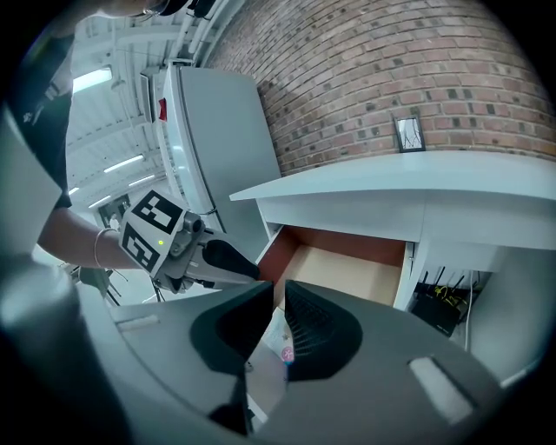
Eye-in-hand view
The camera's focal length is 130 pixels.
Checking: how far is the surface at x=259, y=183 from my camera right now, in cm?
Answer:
77.1 centimetres
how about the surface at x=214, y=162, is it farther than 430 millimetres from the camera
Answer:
yes
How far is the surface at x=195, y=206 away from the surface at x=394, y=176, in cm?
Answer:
84.1 centimetres
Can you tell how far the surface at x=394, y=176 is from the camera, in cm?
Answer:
7.1 centimetres
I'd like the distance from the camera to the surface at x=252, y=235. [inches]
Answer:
29.8 inches
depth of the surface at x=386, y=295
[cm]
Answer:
18.5 centimetres
